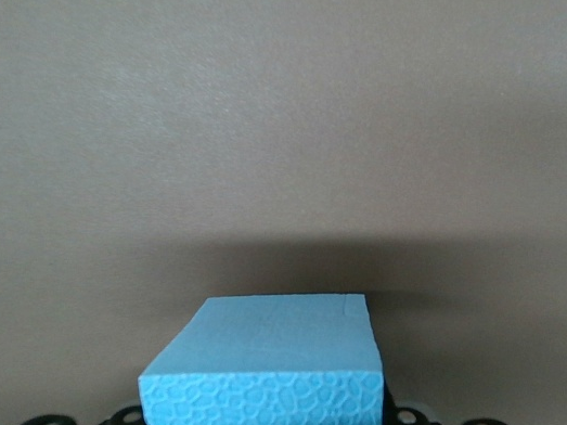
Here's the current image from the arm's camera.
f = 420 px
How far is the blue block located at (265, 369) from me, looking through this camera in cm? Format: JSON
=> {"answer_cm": 10.2}
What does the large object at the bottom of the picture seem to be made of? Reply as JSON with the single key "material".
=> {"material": "foam"}
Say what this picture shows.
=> A light blue block with a bumpy front face sticks up from the bottom edge of the view, in front of a plain grey-brown surface.
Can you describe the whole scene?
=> Most of the view is a smooth, plain grey-brown surface with a soft dark shadow across its lower part. A blue block with a pebbled pattern on its near face is at the bottom centre. Small black parts, some with round holes, show along the bottom edge on either side of it.
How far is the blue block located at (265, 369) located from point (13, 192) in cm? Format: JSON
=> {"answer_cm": 11.8}
